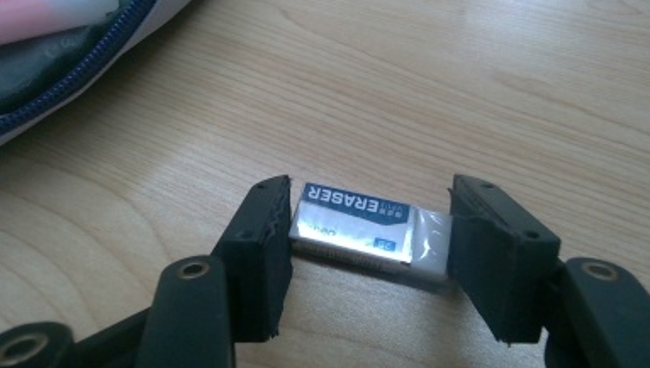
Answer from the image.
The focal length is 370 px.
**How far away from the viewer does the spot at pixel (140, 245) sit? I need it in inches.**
4.5 inches

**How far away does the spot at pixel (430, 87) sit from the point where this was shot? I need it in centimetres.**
13.6 centimetres

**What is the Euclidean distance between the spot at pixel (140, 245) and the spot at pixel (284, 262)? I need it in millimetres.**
55 millimetres

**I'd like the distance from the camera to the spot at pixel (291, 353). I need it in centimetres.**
9.8 centimetres

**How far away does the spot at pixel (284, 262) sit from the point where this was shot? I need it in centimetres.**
8.4 centimetres

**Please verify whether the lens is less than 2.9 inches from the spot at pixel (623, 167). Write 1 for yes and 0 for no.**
0

